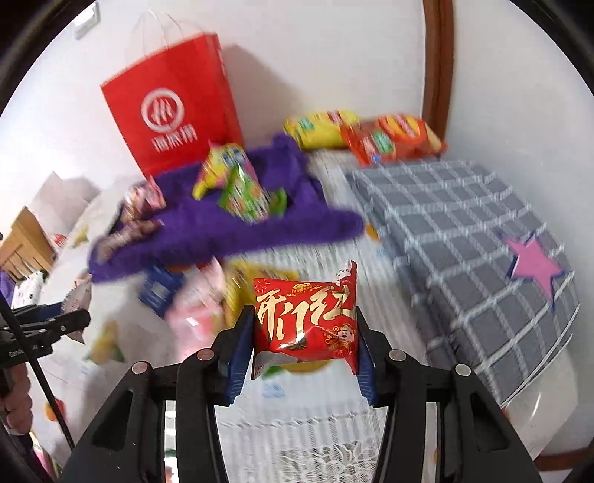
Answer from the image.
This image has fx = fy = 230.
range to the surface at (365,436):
12.4 cm
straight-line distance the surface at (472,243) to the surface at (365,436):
21.1 cm
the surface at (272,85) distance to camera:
40.0 cm
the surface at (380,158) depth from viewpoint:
32.4 cm
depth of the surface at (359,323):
9.5 cm
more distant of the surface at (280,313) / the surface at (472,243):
the surface at (472,243)
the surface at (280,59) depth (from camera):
35.3 cm
